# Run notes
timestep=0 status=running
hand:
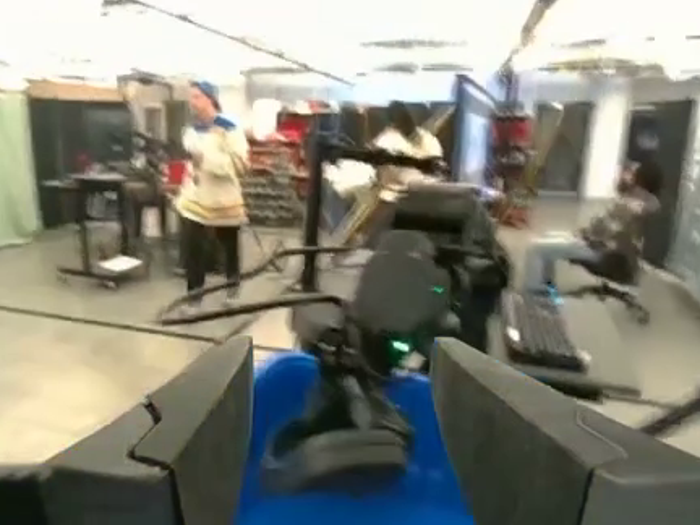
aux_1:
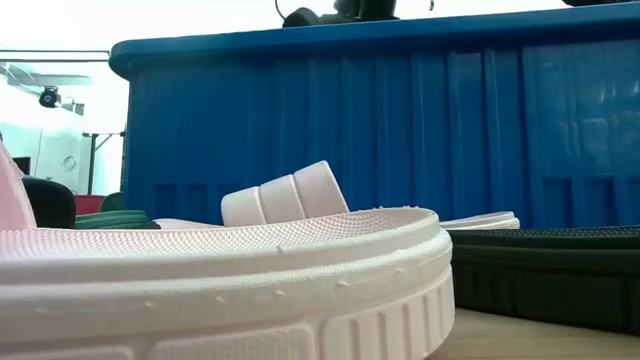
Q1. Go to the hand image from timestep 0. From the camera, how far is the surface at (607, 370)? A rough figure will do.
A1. 110 centimeters

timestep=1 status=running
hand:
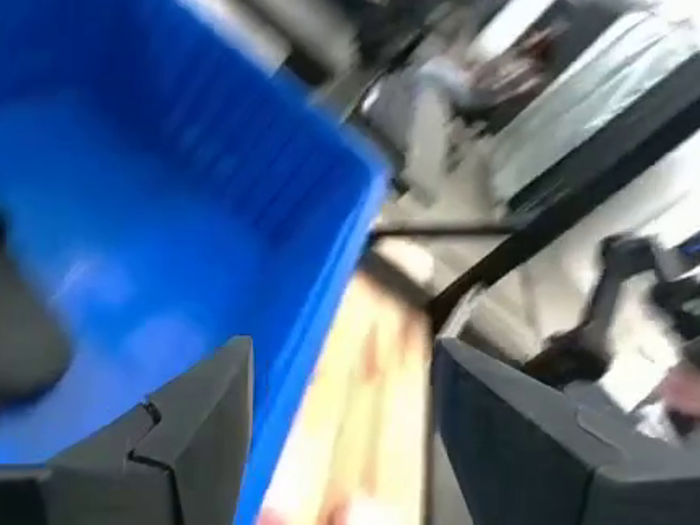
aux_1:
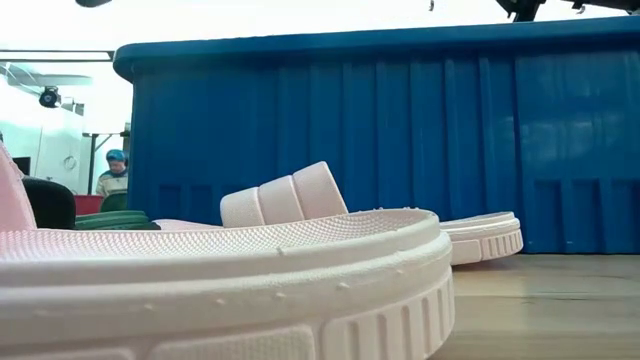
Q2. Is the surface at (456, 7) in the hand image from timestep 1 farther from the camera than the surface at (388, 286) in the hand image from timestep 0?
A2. yes

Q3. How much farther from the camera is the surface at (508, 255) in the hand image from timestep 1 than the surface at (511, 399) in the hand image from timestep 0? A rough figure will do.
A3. 71 centimeters

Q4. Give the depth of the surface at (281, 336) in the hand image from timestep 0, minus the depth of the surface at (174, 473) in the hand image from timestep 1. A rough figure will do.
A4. 360 centimeters

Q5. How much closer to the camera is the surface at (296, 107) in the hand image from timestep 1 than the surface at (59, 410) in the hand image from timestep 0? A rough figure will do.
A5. 197 centimeters

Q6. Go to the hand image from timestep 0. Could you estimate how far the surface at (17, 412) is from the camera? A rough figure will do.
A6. 247 centimeters

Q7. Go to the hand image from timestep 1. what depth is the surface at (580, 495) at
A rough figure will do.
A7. 6 centimeters

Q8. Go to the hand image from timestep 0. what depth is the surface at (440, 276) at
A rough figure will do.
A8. 37 centimeters

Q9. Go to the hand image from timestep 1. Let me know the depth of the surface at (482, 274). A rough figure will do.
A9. 82 centimeters

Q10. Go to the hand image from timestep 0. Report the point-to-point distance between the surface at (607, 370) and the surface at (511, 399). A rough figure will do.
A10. 115 centimeters

